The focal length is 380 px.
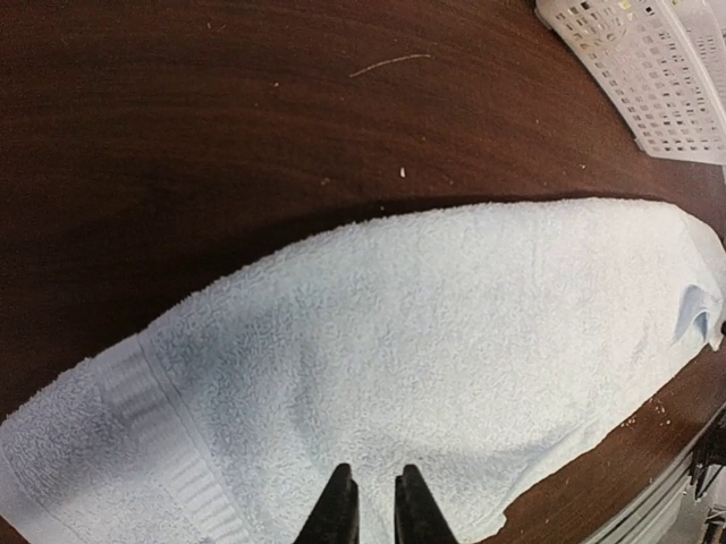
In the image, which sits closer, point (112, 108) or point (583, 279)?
point (112, 108)

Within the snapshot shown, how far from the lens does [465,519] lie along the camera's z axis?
17.2 centimetres

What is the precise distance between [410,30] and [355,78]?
0.179ft

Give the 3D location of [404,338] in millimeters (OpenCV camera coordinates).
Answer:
(14, 23, 162)

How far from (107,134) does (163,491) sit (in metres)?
0.139

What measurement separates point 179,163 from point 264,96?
4.7 cm

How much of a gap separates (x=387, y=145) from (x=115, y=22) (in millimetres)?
143

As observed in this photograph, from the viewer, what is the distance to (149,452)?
0.369 feet

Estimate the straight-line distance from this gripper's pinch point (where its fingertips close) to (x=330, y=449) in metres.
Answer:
0.056

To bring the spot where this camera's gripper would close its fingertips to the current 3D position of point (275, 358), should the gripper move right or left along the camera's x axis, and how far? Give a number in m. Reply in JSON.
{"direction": "left", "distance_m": 0.037}

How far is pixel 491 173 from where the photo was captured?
0.656 feet

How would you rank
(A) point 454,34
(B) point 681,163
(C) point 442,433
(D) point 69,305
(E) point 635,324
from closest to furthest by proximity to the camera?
(D) point 69,305
(C) point 442,433
(A) point 454,34
(E) point 635,324
(B) point 681,163

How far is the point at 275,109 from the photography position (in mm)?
148

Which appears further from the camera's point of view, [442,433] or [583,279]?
[583,279]

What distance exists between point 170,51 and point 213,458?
0.547 feet

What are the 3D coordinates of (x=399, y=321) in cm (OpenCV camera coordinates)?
(1.2, 1.6, 16.1)

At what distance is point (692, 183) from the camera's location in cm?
37.7

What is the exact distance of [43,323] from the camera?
10.6 centimetres

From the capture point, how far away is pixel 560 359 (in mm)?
211

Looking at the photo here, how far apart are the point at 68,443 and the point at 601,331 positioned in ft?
0.997

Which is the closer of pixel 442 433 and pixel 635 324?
pixel 442 433

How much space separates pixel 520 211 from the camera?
0.200m

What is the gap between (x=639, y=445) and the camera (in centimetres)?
28.7

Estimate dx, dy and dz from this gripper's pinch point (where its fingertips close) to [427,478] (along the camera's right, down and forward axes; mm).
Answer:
(25, 40, 72)

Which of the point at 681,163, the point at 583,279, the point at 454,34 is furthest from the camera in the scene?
the point at 681,163

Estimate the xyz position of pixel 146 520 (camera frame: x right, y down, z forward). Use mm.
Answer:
(-86, 91, 109)

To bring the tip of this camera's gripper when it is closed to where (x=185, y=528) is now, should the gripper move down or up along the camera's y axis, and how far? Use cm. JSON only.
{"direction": "down", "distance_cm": 4.3}
